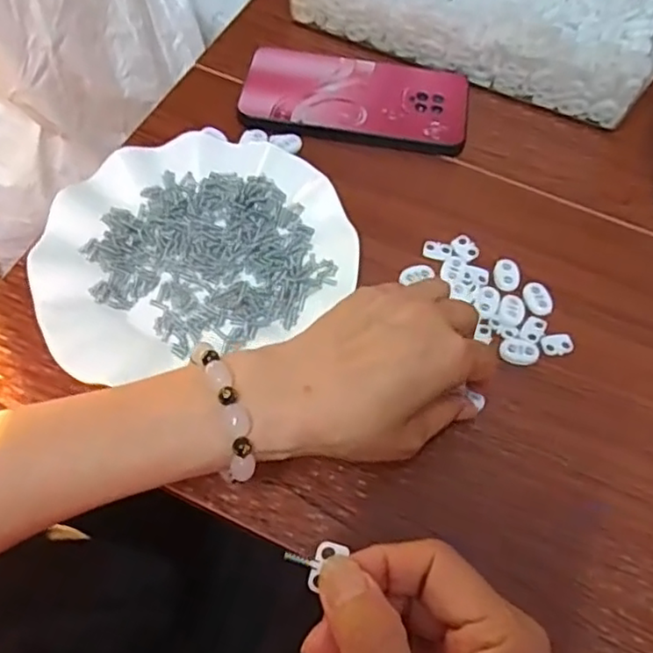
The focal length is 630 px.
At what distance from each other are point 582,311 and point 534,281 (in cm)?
3.4

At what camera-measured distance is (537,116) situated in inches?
19.43

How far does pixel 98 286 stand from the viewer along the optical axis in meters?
0.377

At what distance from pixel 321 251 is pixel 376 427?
142 mm

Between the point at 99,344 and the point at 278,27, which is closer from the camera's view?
the point at 99,344

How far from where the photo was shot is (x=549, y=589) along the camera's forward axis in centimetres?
32.1

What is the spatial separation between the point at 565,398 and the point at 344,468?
13.5 cm

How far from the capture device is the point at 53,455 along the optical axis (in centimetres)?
23.5

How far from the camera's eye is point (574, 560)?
0.328 m

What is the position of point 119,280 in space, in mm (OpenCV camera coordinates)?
(-125, -28, 383)

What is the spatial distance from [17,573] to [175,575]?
0.344 ft

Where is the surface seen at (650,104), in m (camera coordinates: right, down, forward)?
(0.250, -0.171, 0.488)

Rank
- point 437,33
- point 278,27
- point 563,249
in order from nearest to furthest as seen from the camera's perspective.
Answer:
1. point 563,249
2. point 437,33
3. point 278,27

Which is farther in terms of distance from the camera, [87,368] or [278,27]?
[278,27]

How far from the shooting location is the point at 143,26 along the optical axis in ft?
2.307

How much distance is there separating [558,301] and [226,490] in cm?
23.1

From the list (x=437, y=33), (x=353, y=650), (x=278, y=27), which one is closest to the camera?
(x=353, y=650)

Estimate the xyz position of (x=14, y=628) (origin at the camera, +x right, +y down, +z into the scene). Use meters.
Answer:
(-0.193, 0.187, 0.393)

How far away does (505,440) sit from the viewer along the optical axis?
1.173 feet

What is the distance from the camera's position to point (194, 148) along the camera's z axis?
42.1 centimetres

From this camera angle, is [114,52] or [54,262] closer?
[54,262]

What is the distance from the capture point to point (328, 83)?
1.538 feet

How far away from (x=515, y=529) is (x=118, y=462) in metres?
0.210
